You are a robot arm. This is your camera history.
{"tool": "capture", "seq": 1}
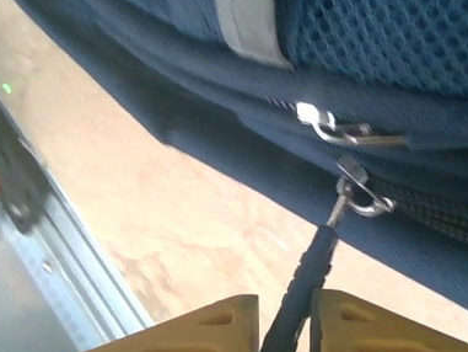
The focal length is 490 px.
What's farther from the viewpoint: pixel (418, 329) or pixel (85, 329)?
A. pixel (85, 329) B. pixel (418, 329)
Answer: A
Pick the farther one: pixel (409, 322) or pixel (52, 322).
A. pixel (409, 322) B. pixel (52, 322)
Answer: B
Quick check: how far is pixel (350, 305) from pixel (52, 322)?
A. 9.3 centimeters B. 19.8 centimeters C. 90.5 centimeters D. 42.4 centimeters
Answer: D
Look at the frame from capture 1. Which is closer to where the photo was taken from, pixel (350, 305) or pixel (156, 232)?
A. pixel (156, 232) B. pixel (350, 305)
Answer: B
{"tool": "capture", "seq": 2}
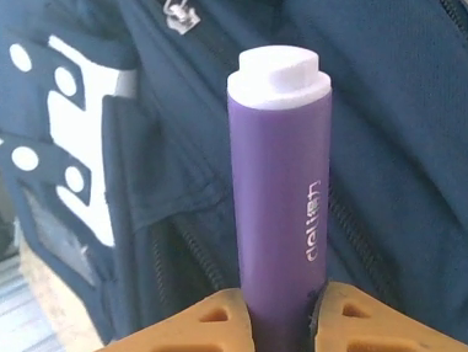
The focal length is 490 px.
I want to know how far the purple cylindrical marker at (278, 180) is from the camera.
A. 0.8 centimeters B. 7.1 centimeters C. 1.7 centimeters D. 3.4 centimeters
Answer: B
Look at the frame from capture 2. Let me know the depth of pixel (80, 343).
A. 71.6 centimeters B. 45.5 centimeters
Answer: A
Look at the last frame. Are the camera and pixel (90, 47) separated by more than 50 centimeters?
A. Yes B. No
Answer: B
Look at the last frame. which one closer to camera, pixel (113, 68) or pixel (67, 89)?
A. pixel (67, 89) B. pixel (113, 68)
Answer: B
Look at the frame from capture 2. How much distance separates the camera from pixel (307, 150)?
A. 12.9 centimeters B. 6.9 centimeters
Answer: B
